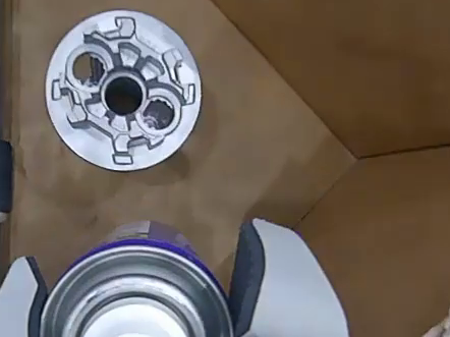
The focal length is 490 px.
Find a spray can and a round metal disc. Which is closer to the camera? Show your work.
Spray can: pixel (136, 330), depth ~ 9.7 cm
Round metal disc: pixel (123, 92), depth ~ 18.6 cm
Compare the depths: 9.7 < 18.6
Closer: spray can
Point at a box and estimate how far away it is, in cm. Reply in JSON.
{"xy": [436, 83], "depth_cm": 15.7}
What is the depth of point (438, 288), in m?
0.14
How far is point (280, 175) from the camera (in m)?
0.25
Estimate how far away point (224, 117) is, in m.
0.24
